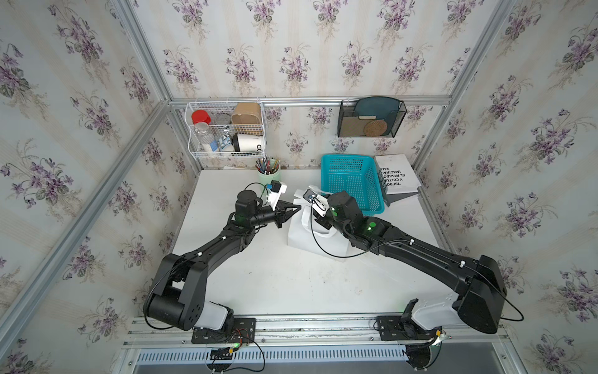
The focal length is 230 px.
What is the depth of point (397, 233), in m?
0.53
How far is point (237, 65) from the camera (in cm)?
88.2
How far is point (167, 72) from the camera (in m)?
0.89
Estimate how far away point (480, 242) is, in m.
0.85
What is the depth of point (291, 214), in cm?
78.0
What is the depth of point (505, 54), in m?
0.75
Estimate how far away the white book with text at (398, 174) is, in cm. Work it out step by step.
Edge pixels: (390, 156), (405, 193)
Physical size ≈ 20.6 cm
Size in the image = √((405 − 390)² + (193 − 156)²) = 40 px
Distance = focal length × physical size ÷ size in the image = 230 × 20.6 ÷ 40 = 118.5 cm
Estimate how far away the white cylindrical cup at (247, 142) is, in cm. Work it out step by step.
Edge pixels: (231, 142), (263, 142)
Physical size ≈ 12.8 cm
Size in the image = 263 − 231 = 32 px
Distance = focal length × physical size ÷ size in the image = 230 × 12.8 ÷ 32 = 92.0 cm
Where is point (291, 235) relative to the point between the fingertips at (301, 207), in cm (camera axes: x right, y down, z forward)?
-3.8, 11.0, 6.4
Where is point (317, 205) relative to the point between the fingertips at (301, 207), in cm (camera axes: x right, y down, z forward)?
4.6, -1.8, -16.5
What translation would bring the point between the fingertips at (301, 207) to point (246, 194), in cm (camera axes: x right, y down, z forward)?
-16.5, -4.9, -11.3
